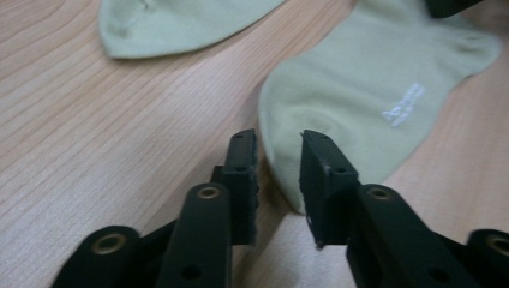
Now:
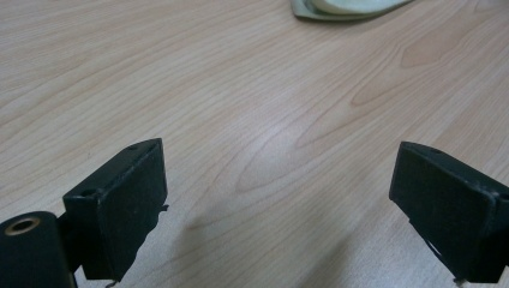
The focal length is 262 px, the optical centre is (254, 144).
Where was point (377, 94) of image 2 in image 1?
hidden
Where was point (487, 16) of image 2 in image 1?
[388, 16]
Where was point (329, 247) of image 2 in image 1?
out of view
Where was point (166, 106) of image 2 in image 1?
out of view
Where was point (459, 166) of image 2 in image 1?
on the gripper
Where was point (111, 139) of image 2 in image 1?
out of view
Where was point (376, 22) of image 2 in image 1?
[239, 45]
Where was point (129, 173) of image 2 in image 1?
on the gripper
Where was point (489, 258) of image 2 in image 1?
on the gripper
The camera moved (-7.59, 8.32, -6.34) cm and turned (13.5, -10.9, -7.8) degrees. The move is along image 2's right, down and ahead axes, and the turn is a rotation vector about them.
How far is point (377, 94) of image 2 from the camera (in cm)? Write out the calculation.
In image 1: hidden, so can't triangulate
Estimated depth ~ 16.5 cm
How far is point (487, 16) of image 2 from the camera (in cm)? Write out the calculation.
In image 1: (388, 16)
Lens distortion: small
Without the rotation = (388, 16) rotated by (-13.5, 10.9, 7.8) degrees = (458, 98)
Parallax in y = 98 - 16 = 82 px
Pixels from centre = 98 - 144 = -46 px
Depth = (focal length * move down - pixels from centre * move ahead) / parallax = (262 * 8.32 - (-46) * (-6.34)) / 82 = (2179.84 - 291.64) / 82 = 1888.2 / 82 = 23.0 cm
